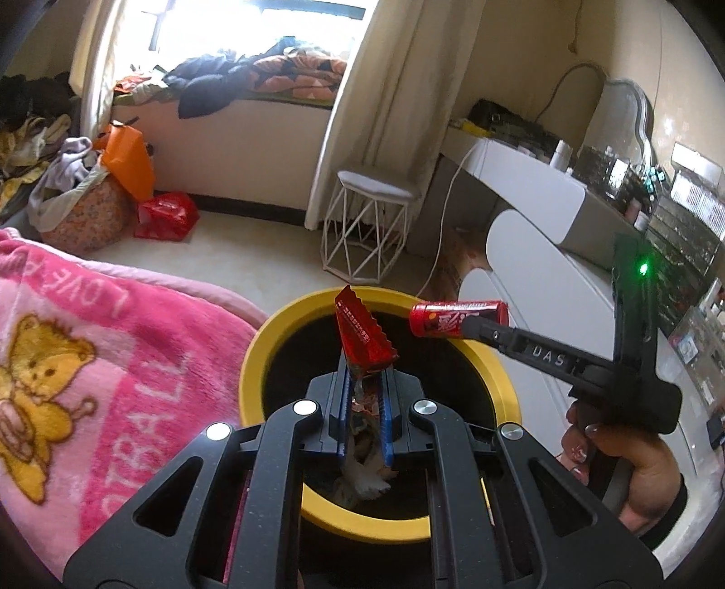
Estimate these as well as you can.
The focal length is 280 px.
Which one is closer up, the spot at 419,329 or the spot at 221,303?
The spot at 419,329
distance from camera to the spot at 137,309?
22.5 cm
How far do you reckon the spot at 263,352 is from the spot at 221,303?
10.8 cm
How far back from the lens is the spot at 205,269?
102.3 cm
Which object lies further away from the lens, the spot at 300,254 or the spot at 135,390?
The spot at 300,254
